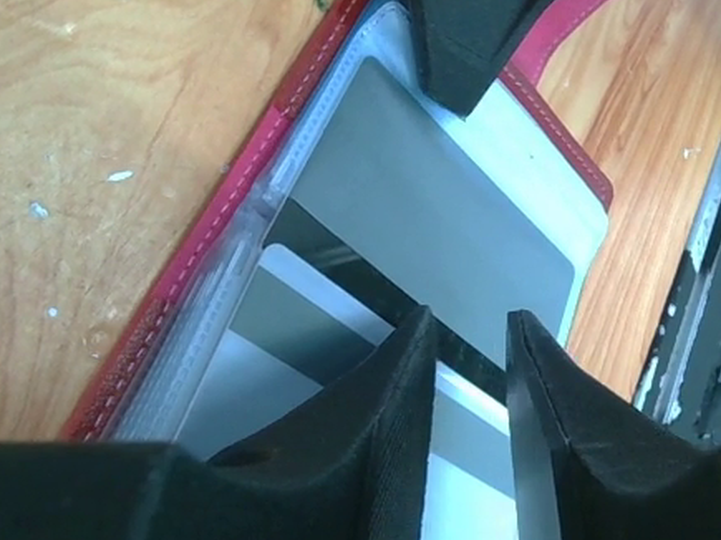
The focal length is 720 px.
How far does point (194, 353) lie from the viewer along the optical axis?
0.127m

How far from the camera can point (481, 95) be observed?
0.522ft

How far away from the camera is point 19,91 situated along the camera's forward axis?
12.0 cm

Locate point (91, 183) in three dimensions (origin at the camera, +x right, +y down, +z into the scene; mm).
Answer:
(-44, -15, 126)

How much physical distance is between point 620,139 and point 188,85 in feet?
0.489

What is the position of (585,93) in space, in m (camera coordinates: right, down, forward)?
(0.071, -0.056, 0.216)

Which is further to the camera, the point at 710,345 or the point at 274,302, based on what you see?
the point at 710,345

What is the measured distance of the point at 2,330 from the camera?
0.385 feet

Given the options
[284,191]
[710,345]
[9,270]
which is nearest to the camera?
[9,270]

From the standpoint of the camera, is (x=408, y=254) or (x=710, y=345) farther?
(x=710, y=345)

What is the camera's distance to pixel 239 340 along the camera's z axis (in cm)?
13.0

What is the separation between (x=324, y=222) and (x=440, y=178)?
0.035m

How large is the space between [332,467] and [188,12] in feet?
0.325

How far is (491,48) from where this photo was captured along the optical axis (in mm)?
153

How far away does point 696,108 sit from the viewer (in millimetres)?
264

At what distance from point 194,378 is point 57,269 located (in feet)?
0.091

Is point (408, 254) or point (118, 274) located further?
point (408, 254)

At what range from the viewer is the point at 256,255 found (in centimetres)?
13.4

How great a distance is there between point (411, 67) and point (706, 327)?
0.172m

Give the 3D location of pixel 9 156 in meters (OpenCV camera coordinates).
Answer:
(-0.054, -0.018, 0.119)

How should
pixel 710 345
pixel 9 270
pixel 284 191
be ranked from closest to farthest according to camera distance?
pixel 9 270, pixel 284 191, pixel 710 345

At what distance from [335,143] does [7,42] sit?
0.058 m

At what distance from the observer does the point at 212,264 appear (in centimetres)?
13.4
